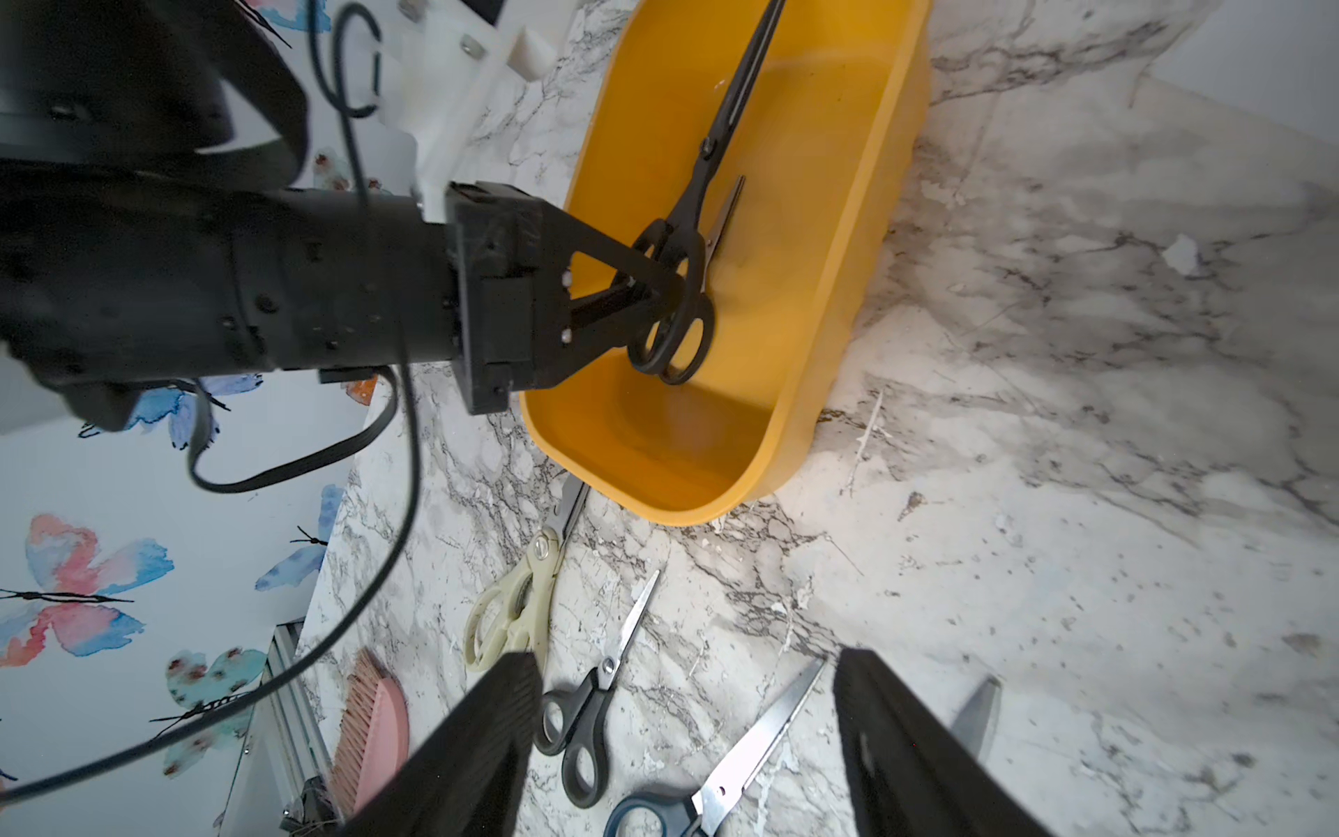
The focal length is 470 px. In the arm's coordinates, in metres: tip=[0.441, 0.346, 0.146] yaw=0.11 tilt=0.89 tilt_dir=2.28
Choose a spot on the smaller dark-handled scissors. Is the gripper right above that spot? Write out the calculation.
Smaller dark-handled scissors: at (574, 734)
Where the gripper would land: (853, 605)
Error right in the picture: about -0.164 m
Error up in the picture: about -0.081 m
Picture right, in the arm's axes = (cos(yaw), sin(yaw)) = (cos(0.11), sin(0.11)) = (0.994, 0.110)
Picture up, in the arm's axes = (-sin(yaw), cos(yaw)) = (-0.110, 0.994)
Move = error right * picture right + error up * picture up = -0.164 * (0.994, 0.110) + (-0.081) * (-0.110, 0.994) = (-0.154, -0.099) m
Goal = tip + move = (0.441, 0.346) + (-0.154, -0.099) = (0.287, 0.247) m
Distance to move = sqrt((-0.154)^2 + (-0.099)^2) = 0.183 m
Lined up (within 0.02 m)? 0.183 >= 0.02, so no
